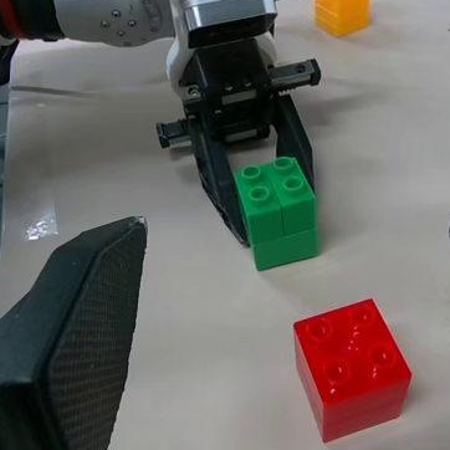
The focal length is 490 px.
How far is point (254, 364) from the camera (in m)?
0.20
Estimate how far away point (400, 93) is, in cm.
32.2
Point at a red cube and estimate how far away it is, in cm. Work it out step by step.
Position in the image: (353, 371)
Opposite edges: (333, 311), (372, 424)
Apparent size = sqrt((372 - 333)^2 + (424 - 311)^2) = 120 px
Physical size ≈ 4.4 cm
Distance from the camera = focal length * physical size / apparent size = 490 * 4.4 / 120 = 18.0 cm
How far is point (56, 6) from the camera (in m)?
0.28
